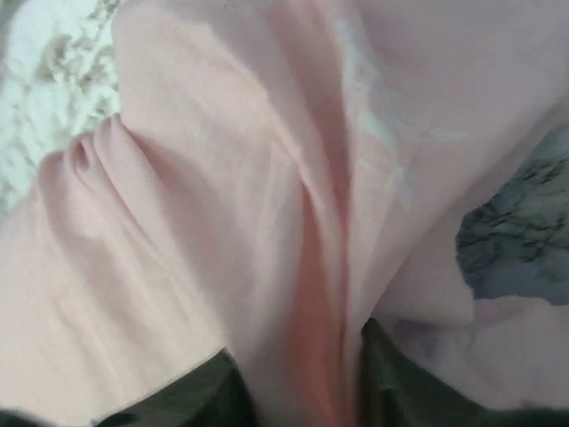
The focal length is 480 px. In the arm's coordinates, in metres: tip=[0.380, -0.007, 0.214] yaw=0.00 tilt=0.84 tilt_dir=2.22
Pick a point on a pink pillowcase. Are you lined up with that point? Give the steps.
Pink pillowcase: pixel (306, 274)
Going straight down, the gripper lands at: (496, 234)
Offset right in the image ~ 0.003 m
Offset up in the image ~ 0.019 m, ignoring height (the point only appears below the landing spot because of the viewpoint)
Image right, in the arm's axes = (cos(yaw), sin(yaw)) = (cos(0.00), sin(0.00)) = (1.000, 0.000)
Image up, in the arm's axes = (-sin(yaw), cos(yaw)) = (0.000, 1.000)
Move = offset right * image right + offset up * image up = 0.003 * (1.000, 0.000) + 0.019 * (0.000, 1.000) = (0.003, 0.019) m
New position = tip + move = (0.380, -0.007) + (0.003, 0.019) = (0.383, 0.012) m
Length of the move = sqrt(0.003**2 + 0.019**2) = 0.019 m
Lined up (within 0.02 m)? 0.019 < 0.02, so yes
